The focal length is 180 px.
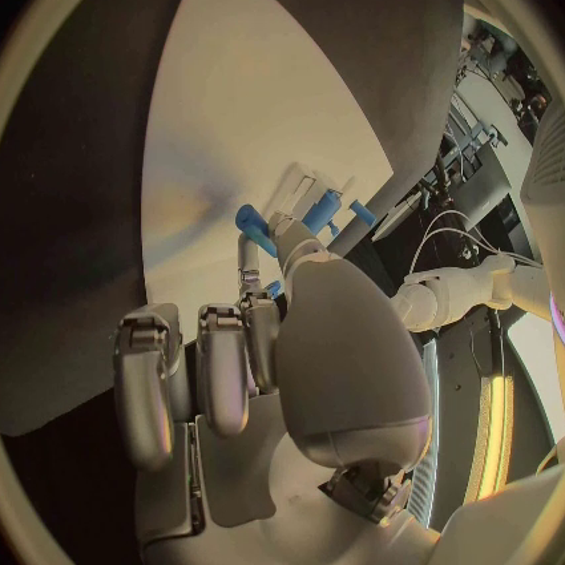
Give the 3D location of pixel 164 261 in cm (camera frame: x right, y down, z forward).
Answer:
(-9.5, -1.4, 12.6)

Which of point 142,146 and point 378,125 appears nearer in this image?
point 142,146

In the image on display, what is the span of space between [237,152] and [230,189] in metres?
0.025

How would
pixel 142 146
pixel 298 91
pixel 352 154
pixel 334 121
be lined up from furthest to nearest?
1. pixel 352 154
2. pixel 334 121
3. pixel 298 91
4. pixel 142 146

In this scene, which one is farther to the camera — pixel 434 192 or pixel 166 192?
pixel 434 192

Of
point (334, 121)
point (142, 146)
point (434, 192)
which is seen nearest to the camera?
point (142, 146)

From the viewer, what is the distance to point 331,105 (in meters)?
0.105

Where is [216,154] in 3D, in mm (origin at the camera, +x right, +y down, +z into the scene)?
(-39, -59, 90)

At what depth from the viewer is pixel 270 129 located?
0.098 meters

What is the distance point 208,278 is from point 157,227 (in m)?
0.096

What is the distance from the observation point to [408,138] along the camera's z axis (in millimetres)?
216

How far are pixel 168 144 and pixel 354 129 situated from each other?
15.5cm

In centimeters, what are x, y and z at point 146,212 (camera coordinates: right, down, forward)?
(-8.0, -3.4, 8.6)

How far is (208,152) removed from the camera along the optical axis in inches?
3.38

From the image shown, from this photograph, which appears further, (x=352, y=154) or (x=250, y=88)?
(x=352, y=154)

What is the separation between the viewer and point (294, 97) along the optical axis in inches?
3.43

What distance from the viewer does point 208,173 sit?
9.7 cm

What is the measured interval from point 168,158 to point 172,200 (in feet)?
0.079

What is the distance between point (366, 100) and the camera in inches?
4.48

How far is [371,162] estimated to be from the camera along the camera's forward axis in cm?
21.1

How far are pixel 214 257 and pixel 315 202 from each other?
0.109 meters

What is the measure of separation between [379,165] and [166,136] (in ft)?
0.925

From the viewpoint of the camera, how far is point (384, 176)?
285 millimetres
